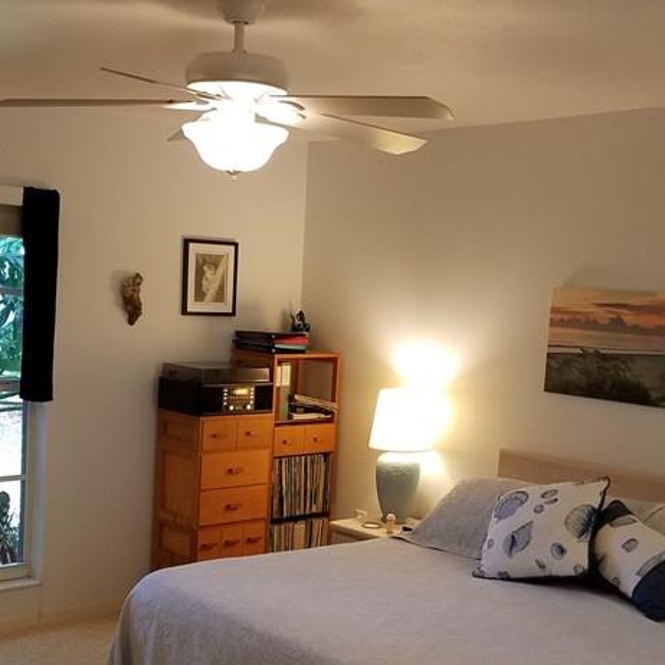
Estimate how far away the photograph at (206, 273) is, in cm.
563.8
